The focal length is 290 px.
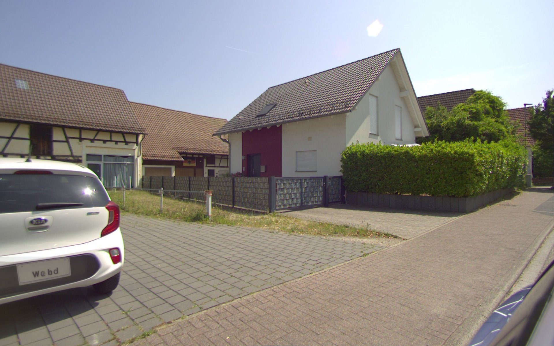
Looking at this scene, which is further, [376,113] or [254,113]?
[254,113]

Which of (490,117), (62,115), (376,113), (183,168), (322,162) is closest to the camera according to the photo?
(322,162)

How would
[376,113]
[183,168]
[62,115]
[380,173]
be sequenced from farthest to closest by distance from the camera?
[183,168] → [62,115] → [376,113] → [380,173]

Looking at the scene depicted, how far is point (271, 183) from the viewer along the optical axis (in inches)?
409

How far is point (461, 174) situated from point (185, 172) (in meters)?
24.7

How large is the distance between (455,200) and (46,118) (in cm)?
2287

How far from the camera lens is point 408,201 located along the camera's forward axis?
41.2 feet

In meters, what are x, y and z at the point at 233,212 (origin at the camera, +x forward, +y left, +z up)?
(10.67, 1.49, -1.55)

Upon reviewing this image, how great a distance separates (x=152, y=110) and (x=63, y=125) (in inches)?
470

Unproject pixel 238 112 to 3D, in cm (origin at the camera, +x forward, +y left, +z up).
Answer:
(2238, 269, 430)

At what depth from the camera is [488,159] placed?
11.1m

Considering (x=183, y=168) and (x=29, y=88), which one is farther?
(x=183, y=168)

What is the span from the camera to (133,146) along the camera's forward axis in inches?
892

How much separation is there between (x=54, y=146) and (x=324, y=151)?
17.4 metres

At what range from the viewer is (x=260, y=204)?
10.9 metres

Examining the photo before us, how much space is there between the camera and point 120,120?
2255 centimetres

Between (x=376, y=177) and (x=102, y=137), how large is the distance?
19.1 m

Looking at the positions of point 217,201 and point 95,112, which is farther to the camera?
point 95,112

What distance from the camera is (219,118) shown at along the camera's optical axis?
123 feet

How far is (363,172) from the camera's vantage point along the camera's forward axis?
12.9 metres

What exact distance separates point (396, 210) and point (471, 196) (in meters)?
2.66

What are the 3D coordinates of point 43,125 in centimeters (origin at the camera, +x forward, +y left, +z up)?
(1831, 1468, 269)

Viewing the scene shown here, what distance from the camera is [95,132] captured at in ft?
67.5
